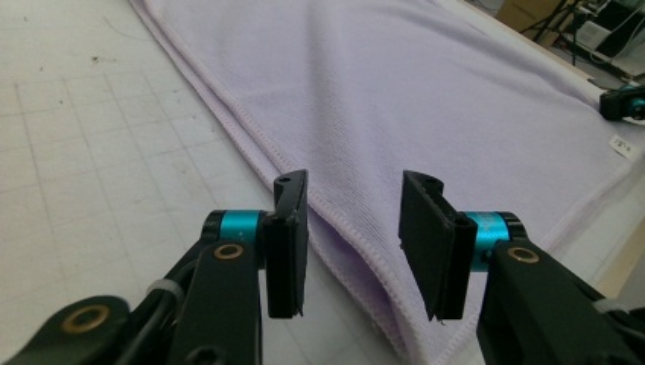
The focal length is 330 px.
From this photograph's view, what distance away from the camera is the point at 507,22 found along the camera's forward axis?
2594 millimetres

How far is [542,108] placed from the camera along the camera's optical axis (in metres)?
0.306

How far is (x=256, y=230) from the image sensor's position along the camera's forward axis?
7.8 cm

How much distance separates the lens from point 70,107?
16.4cm

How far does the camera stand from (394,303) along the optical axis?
0.368 ft

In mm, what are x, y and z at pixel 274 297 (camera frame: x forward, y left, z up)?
(76, 11, -27)

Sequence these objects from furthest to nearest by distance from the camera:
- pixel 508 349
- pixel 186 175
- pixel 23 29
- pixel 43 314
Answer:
1. pixel 23 29
2. pixel 186 175
3. pixel 43 314
4. pixel 508 349

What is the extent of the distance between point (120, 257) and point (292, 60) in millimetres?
185

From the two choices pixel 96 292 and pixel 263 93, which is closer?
pixel 96 292

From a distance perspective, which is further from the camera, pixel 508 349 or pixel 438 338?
pixel 438 338

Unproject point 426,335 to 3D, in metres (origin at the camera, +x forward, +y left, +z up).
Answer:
(0.113, -0.036, -0.053)

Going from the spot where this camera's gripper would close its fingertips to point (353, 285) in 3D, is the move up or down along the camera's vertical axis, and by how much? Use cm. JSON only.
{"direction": "down", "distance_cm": 3.7}

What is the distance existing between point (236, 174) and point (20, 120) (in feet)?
0.328

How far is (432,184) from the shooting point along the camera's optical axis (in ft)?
0.306

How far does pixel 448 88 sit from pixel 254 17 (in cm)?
17.9

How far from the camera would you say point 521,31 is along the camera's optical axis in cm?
252.5

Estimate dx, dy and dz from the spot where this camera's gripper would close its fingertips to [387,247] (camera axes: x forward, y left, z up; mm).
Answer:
(35, -19, -23)

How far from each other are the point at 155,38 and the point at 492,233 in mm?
240

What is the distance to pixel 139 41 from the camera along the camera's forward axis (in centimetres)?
21.8

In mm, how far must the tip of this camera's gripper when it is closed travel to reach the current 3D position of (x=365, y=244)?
32

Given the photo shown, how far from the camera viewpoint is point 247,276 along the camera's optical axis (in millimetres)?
62

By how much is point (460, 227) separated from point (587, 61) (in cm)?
351.9

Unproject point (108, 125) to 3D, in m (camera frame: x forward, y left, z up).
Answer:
(0.163, 0.106, 0.028)

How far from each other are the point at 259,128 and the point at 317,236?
2.95 inches

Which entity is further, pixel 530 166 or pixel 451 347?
pixel 530 166

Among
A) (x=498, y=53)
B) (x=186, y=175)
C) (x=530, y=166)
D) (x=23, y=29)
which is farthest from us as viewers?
(x=498, y=53)

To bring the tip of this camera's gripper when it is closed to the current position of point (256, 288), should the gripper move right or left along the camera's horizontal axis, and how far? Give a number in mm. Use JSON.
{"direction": "left", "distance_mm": 22}
